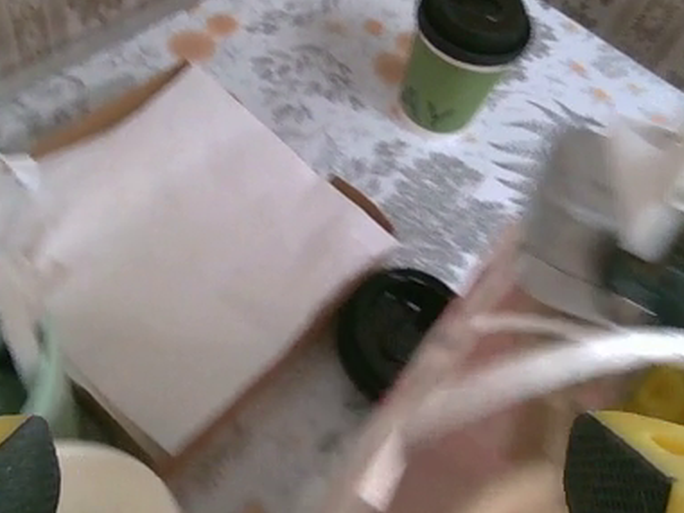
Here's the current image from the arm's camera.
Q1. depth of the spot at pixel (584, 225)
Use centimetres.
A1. 12.9 centimetres.

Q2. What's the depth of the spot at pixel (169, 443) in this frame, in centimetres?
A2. 36.0 centimetres.

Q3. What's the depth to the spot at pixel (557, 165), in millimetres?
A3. 144 millimetres.

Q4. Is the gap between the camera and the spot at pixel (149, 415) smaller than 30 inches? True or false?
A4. True.

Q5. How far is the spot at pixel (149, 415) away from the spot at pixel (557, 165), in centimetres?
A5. 29.0 centimetres.

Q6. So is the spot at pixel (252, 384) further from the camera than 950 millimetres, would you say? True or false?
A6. False.

